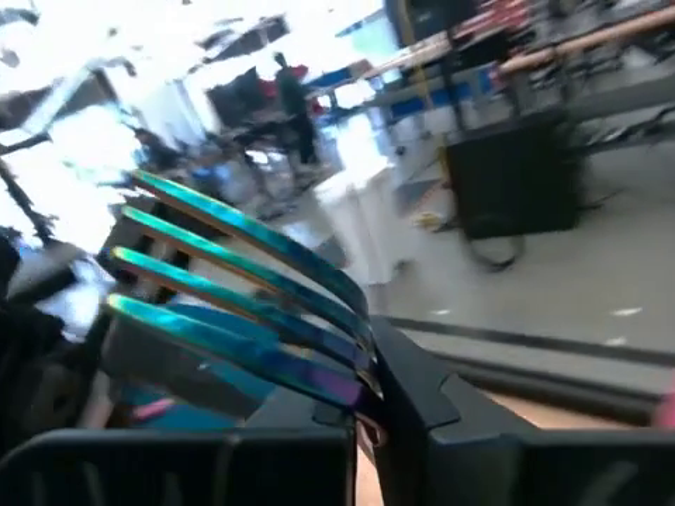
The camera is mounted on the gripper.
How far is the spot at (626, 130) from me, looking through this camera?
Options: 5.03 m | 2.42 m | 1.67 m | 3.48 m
2.42 m
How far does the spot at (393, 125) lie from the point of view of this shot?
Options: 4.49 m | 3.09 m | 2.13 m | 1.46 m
4.49 m
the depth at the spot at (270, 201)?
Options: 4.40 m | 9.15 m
4.40 m
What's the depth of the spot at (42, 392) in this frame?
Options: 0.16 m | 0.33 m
0.16 m
